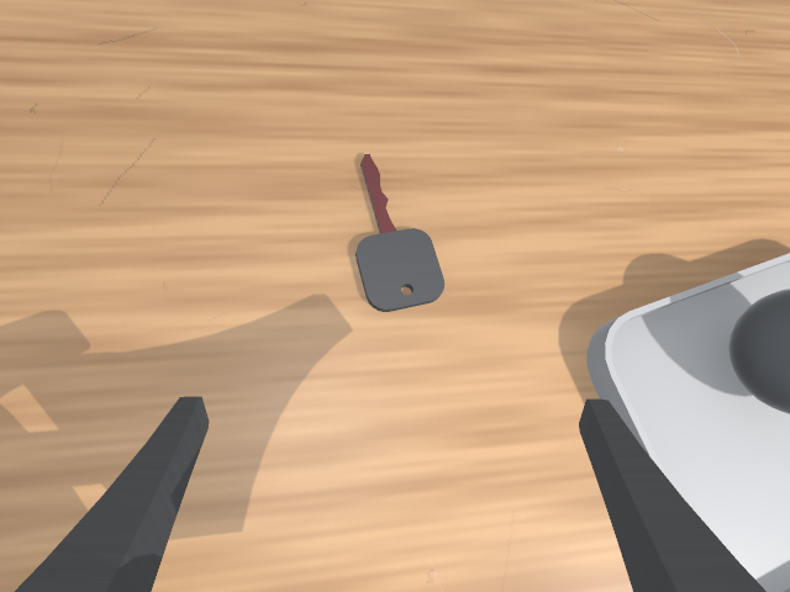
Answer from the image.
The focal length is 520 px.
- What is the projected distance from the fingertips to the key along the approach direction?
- 7.1 centimetres
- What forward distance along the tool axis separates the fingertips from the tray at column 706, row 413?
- 4.2 centimetres
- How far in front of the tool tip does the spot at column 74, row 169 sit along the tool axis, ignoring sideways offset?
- 8.3 centimetres
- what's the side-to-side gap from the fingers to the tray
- right: 10.2 centimetres
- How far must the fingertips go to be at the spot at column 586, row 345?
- 9.2 centimetres
